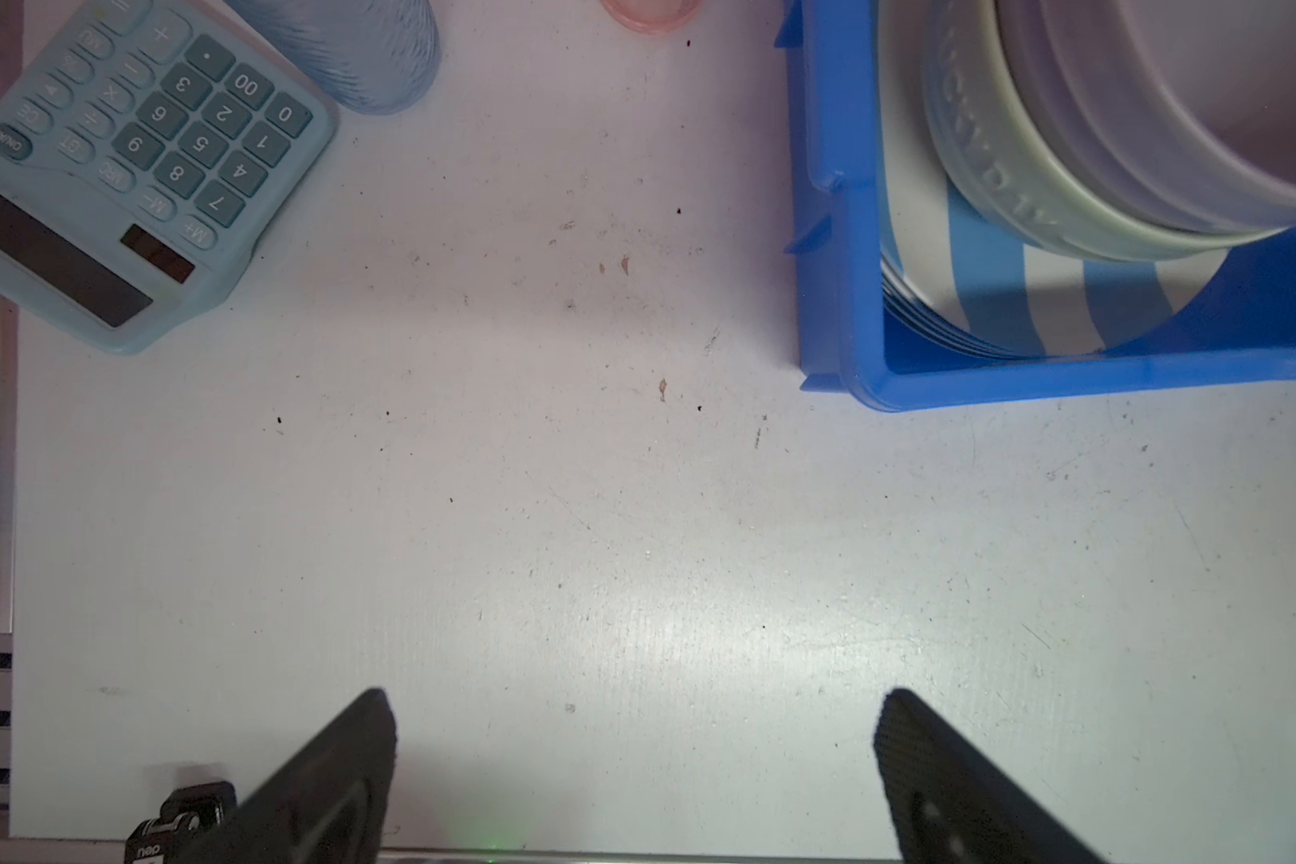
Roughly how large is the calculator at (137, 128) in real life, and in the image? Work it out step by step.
Real size ~ 14.9 cm
Edges: (10, 297), (220, 20)
Apparent size = sqrt((220 - 10)**2 + (297 - 20)**2) = 348 px
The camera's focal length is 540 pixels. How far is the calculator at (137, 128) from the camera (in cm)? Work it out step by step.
Depth = focal length * real size / apparent size = 540 * 14.9 / 348 = 23.1 cm
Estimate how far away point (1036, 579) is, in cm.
29.5
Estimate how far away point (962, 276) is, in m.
0.238
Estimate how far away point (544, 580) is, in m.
0.283
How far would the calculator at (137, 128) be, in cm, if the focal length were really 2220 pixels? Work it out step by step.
Depth = focal length * real size / apparent size = 2220 * 14.9 / 348 = 95.1 cm
